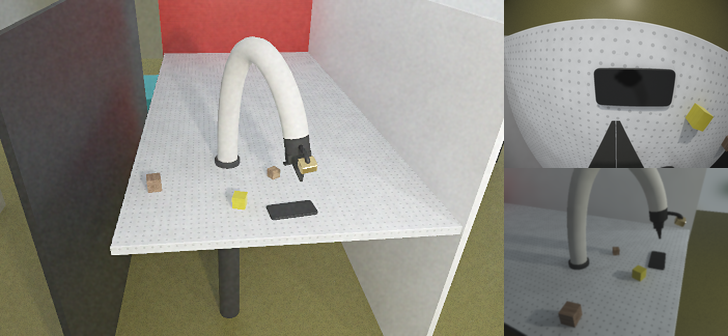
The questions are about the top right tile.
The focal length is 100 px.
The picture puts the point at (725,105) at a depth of 16.5 centimetres.
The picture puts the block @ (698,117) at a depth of 14.8 centimetres.
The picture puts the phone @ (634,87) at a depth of 17.6 centimetres.
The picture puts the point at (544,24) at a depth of 89.5 centimetres.
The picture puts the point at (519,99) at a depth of 24.5 centimetres.
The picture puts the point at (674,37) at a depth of 15.0 centimetres.
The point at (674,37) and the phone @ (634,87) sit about 11.5 centimetres from each other.
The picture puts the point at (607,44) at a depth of 16.9 centimetres.
